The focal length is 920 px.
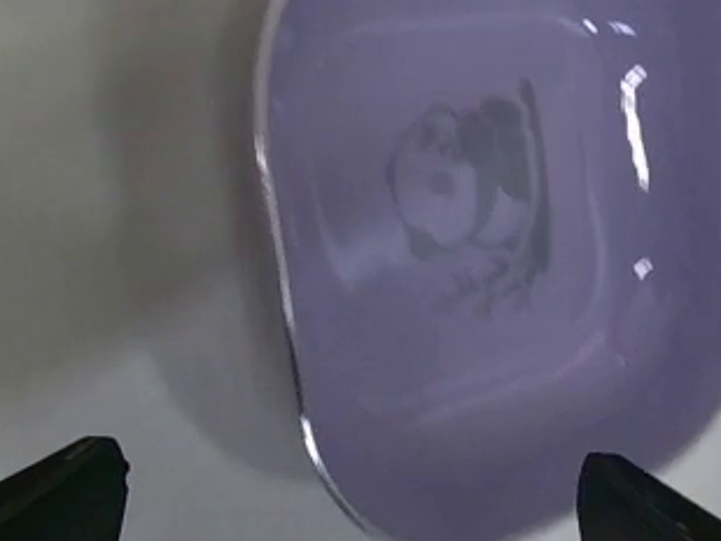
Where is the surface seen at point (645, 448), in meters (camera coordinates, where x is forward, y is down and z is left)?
(0.236, 0.047, -0.075)

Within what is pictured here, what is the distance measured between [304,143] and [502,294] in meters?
0.07

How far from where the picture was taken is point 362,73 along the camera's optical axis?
21.1cm

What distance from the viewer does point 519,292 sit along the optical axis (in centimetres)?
24.2

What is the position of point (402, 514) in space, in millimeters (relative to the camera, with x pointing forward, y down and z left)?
(195, 53, -9)

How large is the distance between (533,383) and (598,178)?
5.9 cm

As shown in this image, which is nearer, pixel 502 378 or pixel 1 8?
pixel 1 8

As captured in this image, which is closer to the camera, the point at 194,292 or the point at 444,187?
the point at 194,292

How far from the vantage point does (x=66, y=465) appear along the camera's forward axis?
12.9cm

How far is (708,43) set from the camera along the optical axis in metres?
0.24

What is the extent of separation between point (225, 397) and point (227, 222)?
38mm

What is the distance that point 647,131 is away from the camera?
0.841 ft

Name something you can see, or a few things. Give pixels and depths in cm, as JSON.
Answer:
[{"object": "lavender dish", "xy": [512, 355], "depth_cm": 24.4}]

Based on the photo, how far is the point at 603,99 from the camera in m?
0.25

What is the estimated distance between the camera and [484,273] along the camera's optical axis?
0.23 metres

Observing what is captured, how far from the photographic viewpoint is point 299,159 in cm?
20.4

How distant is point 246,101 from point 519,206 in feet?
0.26

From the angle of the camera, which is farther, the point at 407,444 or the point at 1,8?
the point at 407,444
